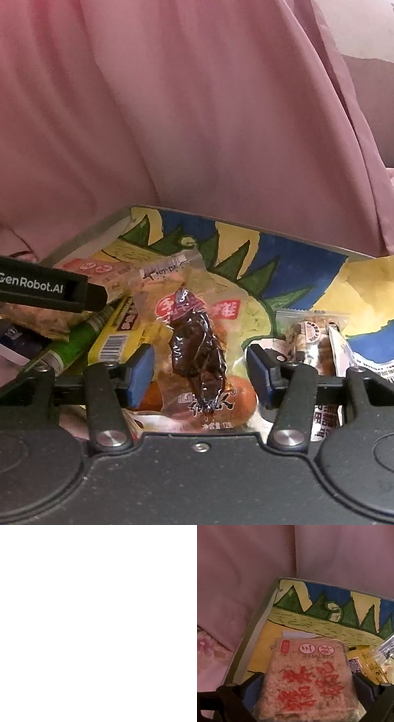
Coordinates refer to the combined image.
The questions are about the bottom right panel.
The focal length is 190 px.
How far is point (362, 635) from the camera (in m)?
0.274
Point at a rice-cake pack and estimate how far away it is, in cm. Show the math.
Location: (310, 675)
Edges: (263, 680), (353, 682)
Apparent size = sqrt((353 - 263)**2 + (682 - 680)**2) = 90 px
True size ~ 6.4 cm
Distance = focal length * true size / apparent size = 190 * 6.4 / 90 = 13.5 cm
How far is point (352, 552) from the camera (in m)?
0.318
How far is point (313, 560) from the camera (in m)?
0.302
